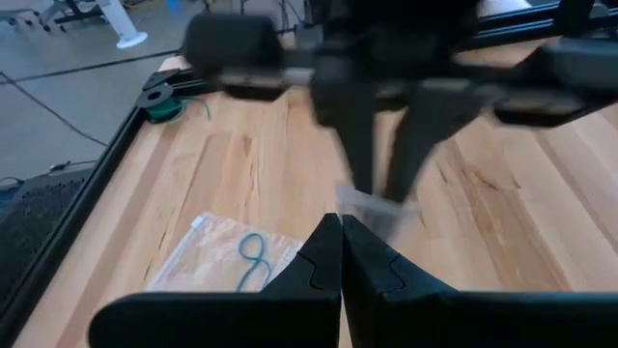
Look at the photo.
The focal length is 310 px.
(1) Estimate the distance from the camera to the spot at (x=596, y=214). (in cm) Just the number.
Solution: 29.5
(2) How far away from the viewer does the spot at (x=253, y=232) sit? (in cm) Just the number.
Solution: 35.3
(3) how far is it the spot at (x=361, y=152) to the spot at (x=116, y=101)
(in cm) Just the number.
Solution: 258.2
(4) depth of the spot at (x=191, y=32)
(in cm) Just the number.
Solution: 13.1
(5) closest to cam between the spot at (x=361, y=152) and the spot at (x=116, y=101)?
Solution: spot at (x=361, y=152)
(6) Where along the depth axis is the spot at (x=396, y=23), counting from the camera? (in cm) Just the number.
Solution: 13.1
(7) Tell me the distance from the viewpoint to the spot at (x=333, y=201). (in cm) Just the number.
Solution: 36.4
